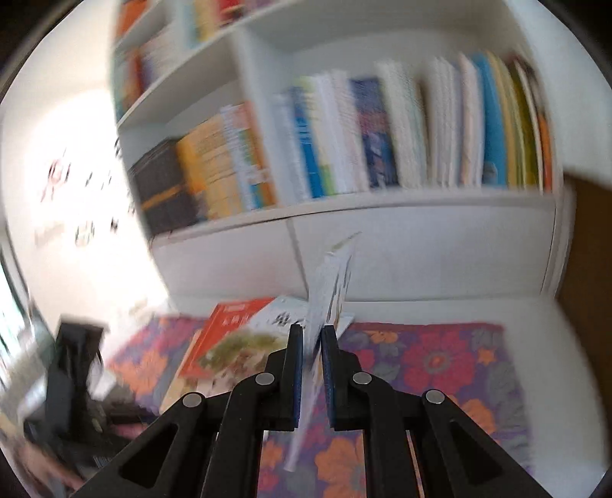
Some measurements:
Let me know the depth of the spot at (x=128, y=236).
141.3 cm

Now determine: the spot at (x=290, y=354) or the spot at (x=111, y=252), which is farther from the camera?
the spot at (x=111, y=252)

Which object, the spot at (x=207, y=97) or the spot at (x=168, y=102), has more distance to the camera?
the spot at (x=207, y=97)

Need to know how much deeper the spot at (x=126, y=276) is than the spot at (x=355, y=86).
108.9 cm

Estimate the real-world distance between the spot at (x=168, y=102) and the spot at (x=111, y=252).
136.6 cm

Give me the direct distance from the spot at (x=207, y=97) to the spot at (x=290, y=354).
76.7 cm

